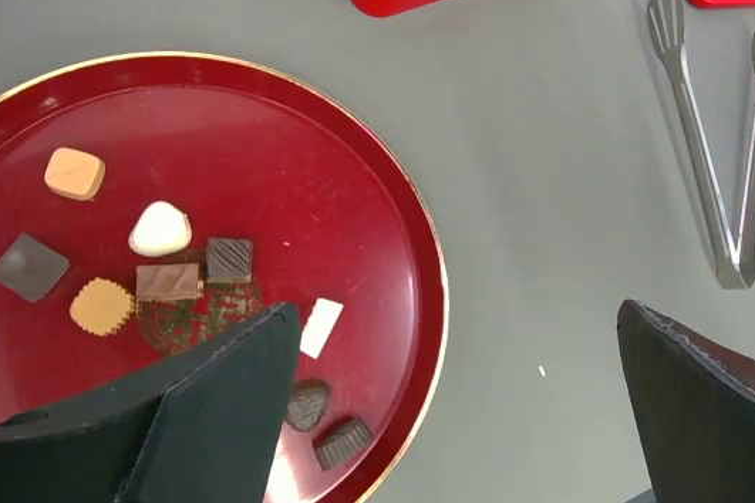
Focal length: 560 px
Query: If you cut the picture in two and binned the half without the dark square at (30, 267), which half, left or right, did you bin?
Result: right
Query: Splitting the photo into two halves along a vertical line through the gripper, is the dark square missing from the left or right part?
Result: right
